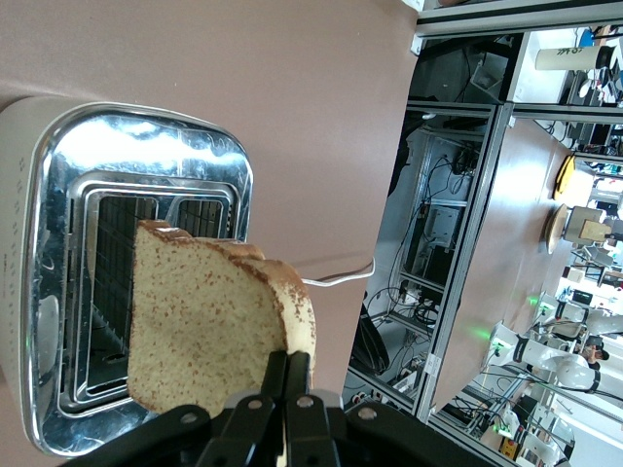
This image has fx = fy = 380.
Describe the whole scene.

A black gripper holds a slice of bread beside the slots of a shiny metal-topped toaster on a brownish table. The view is turned sideways, and the background shows a lab-like room with metal-framed workbenches, cables and white robot arms with green lights.

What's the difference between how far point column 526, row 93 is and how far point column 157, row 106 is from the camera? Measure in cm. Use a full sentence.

How much farther point column 526, row 93 is than point column 157, row 106 from the camera: 86.2 cm.

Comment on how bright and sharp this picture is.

The picture is well lit and fairly sharp up close, with bright glare on the shiny metal and some overexposed spots in the background.

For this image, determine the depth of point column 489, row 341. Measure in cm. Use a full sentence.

The distance from the camera to point column 489, row 341 comes out to 181.7 cm.

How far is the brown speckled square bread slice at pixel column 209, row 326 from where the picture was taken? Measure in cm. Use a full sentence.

In this image, the depth of the brown speckled square bread slice at pixel column 209, row 326 is roughly 17.4 cm.

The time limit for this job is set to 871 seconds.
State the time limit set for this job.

871 seconds

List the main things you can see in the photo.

A toaster, a slice of bread, a black gripper, a brownish tabletop, a white cord, metal-framed tables, cables and white robot arms are in view.

